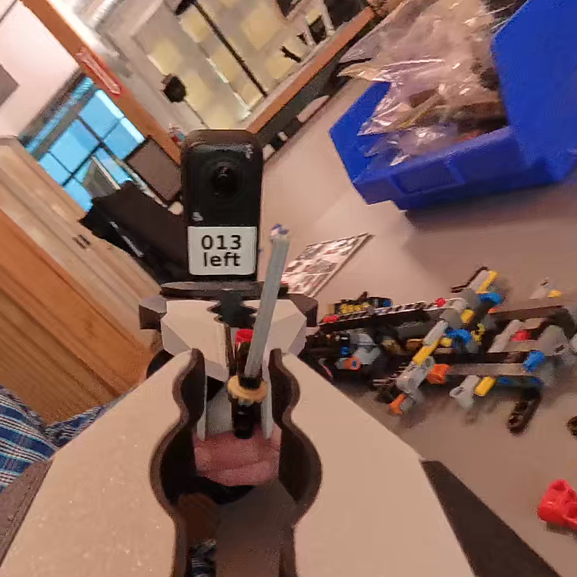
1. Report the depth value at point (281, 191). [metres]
Roughly 1.192 m.
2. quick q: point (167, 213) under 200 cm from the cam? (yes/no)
yes
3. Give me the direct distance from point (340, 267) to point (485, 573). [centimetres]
Estimated: 49.3 cm.
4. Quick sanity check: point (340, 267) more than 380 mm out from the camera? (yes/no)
yes
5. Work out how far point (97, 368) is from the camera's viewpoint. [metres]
0.683 m, roughly.
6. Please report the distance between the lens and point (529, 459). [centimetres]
I'd estimate 22.1 cm.
